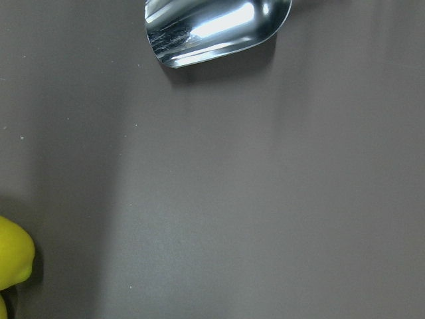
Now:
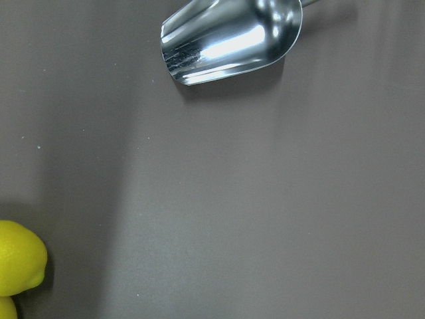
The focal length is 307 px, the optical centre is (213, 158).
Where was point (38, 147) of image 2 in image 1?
[21, 137]
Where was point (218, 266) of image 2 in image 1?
[212, 255]
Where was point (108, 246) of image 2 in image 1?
[98, 238]
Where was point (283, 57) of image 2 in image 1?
[275, 35]
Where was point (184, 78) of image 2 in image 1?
[172, 60]
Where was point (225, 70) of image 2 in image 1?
[214, 51]
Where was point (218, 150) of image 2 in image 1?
[209, 136]
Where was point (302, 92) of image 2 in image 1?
[296, 73]
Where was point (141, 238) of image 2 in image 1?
[132, 229]
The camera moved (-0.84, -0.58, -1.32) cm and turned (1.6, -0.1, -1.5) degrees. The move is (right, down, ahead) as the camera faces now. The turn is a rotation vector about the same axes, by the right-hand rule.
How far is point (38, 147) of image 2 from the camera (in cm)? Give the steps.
Same point in image 1: (21, 137)
Lens distortion: small
With the camera's turn undone = (21, 137) rotated by (-1.6, 0.1, 1.5) degrees = (23, 141)
Shift in x = 23 − 38 = -15 px
Pixels from centre = 23 − 213 = -190 px
Depth = (focal length × move right − pixels from centre × move ahead) / shift = (307 × (-0.84) − (-190) × (-1.32)) / (-15) = (-257.88 − 250.8) / (-15) = -508.68 / (-15) = 33.9 cm
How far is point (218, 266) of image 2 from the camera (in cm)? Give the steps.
Same point in image 1: (212, 255)
Lens distortion: small
With the camera's turn undone = (212, 255) rotated by (-1.6, 0.1, 1.5) degrees = (210, 264)
Shift in x = 210 − 218 = -8 px, too small to triangulate
Depth by eye ≈ 36.1 cm
